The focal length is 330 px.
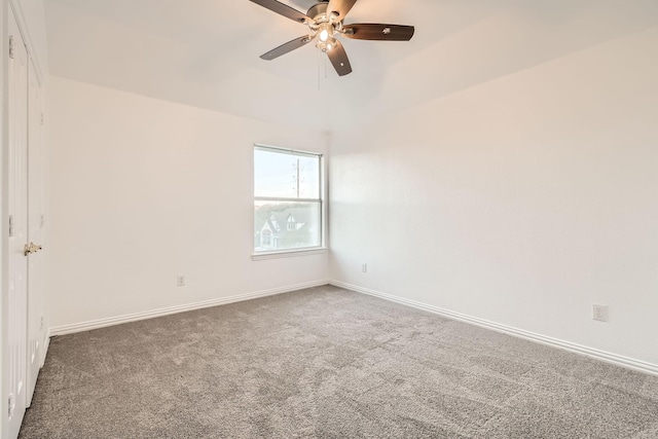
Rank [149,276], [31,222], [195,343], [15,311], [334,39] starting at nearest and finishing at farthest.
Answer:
[15,311] < [31,222] < [334,39] < [195,343] < [149,276]

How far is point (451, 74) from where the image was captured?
3283 mm

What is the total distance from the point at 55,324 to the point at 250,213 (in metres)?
2.20

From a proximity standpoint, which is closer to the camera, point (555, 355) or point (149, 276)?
point (555, 355)

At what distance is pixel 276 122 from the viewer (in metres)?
4.46

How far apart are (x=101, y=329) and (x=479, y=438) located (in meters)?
3.31

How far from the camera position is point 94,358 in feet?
8.38

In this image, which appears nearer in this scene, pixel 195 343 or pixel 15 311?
pixel 15 311

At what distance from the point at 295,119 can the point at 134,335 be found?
314cm

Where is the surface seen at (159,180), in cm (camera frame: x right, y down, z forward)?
(-182, -42, 358)

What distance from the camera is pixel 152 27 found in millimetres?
2748

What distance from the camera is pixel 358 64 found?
3477 mm

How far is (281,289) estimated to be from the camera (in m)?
4.60

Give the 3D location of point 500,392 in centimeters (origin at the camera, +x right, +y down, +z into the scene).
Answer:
(108, 109, 210)

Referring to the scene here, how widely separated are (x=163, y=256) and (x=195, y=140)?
1.35 metres

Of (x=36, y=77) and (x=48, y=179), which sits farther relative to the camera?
(x=48, y=179)

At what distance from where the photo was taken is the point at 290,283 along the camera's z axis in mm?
4723

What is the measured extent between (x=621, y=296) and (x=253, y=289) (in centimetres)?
370

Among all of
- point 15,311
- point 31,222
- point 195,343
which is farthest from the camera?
point 195,343

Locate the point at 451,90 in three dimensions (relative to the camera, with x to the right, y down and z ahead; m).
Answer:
(1.29, -1.35, 3.49)

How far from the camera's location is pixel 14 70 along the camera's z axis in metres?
1.54

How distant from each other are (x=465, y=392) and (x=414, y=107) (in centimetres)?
301

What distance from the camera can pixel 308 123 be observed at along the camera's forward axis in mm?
4723
